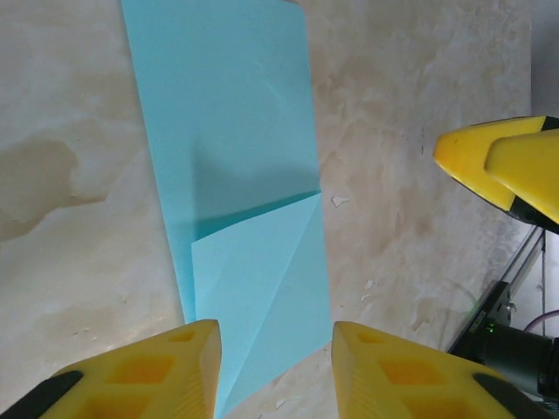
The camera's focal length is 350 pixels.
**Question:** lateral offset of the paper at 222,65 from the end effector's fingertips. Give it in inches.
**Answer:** left by 1.0 in

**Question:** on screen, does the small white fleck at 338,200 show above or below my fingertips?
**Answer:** above

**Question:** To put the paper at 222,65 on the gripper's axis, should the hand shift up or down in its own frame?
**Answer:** up

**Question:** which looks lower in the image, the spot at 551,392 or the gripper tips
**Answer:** the spot at 551,392

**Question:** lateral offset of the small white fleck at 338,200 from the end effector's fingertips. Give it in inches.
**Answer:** right by 1.5 in

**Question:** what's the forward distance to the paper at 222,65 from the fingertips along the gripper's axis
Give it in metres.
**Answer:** roughly 0.098 m

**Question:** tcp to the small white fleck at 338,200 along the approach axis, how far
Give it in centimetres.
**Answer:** roughly 12.9 cm

